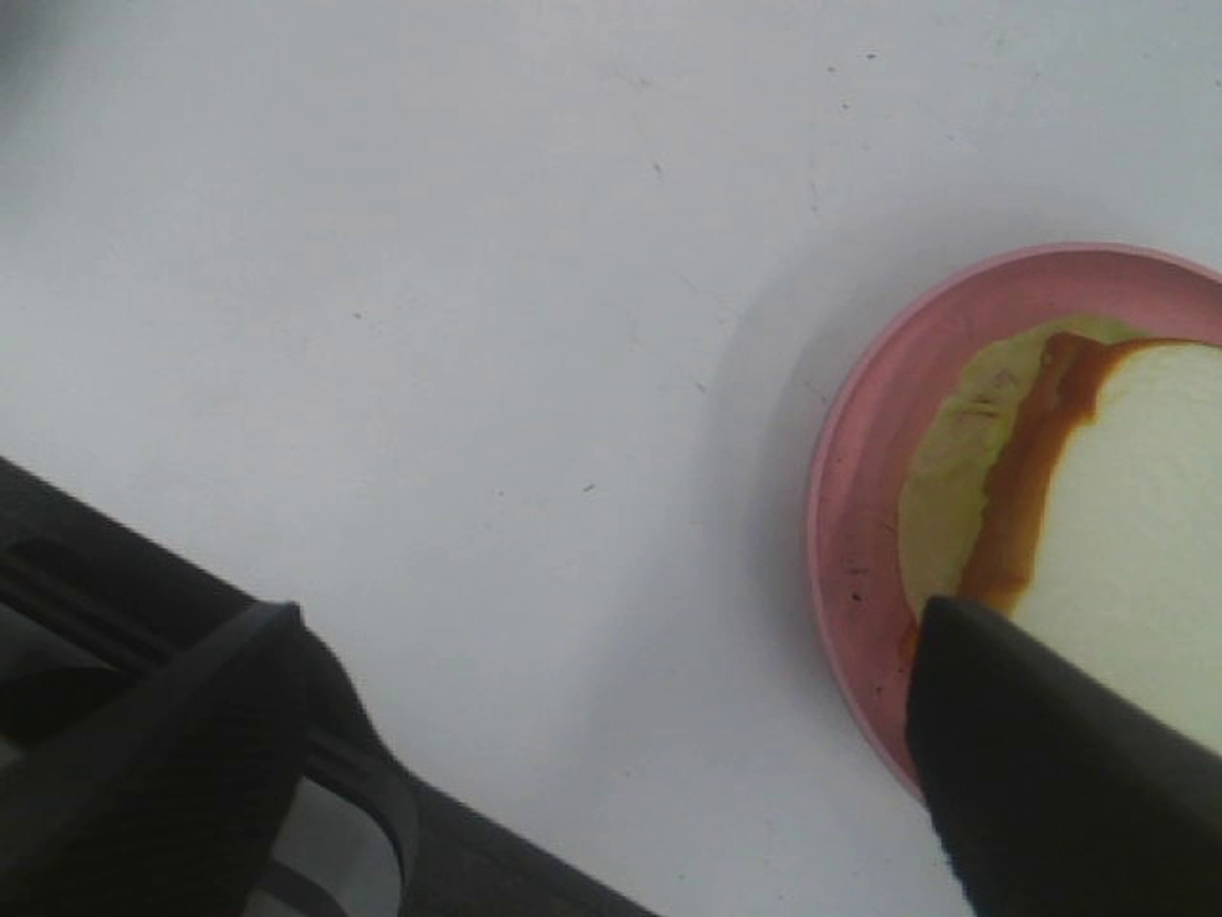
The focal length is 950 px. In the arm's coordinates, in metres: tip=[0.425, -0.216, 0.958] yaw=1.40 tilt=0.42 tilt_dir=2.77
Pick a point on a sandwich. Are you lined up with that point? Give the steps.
Sandwich: at (1146, 518)
Spot straight below the gripper: (543, 541)
Gap right in the picture ~ 0.184 m
Gap up in the picture ~ 0.010 m
Picture right, in the arm's axes = (cos(yaw), sin(yaw)) = (cos(1.40), sin(1.40)) = (0.170, 0.985)
Picture up, in the arm's axes = (-sin(yaw), cos(yaw)) = (-0.985, 0.170)
Move = gap right * picture right + gap up * picture up = 0.184 * (0.170, 0.985) + 0.010 * (-0.985, 0.170) = (0.021, 0.183) m
New position = tip + move = (0.425, -0.216) + (0.021, 0.183) = (0.446, -0.033) m
Distance to move = sqrt(0.021**2 + 0.183**2) = 0.184 m
Lined up (within 0.02 m)? 0.184 >= 0.02, so no
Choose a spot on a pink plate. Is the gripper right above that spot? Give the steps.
Pink plate: at (860, 480)
Spot straight below the gripper: (543, 541)
Gap right in the picture ~ 0.112 m
Gap up in the picture ~ 0.021 m
Picture right, in the arm's axes = (cos(yaw), sin(yaw)) = (cos(1.40), sin(1.40)) = (0.170, 0.985)
Picture up, in the arm's axes = (-sin(yaw), cos(yaw)) = (-0.985, 0.170)
Move = gap right * picture right + gap up * picture up = 0.112 * (0.170, 0.985) + 0.021 * (-0.985, 0.170) = (-0.002, 0.114) m
New position = tip + move = (0.425, -0.216) + (-0.002, 0.114) = (0.423, -0.102) m
Distance to move = sqrt((-0.002)**2 + 0.114**2) = 0.114 m
Lined up (within 0.02 m)? 0.114 >= 0.02, so no
